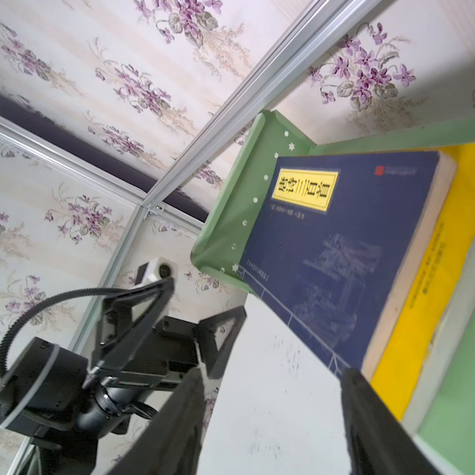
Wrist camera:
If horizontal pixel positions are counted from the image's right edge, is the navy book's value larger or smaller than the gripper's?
smaller
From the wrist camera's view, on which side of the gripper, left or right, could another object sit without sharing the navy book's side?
left
